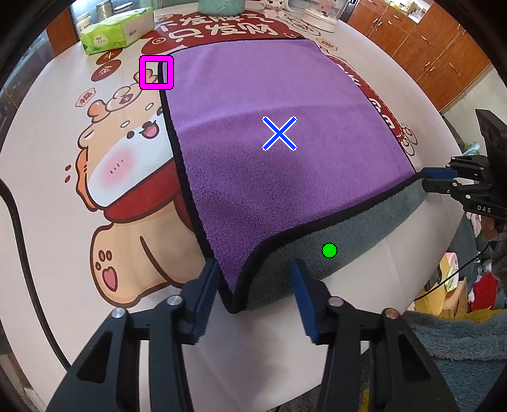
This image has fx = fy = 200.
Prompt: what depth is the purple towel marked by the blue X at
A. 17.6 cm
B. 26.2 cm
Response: A. 17.6 cm

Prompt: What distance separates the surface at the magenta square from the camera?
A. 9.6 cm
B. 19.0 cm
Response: B. 19.0 cm

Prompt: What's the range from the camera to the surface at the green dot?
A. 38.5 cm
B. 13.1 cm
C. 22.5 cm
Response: B. 13.1 cm

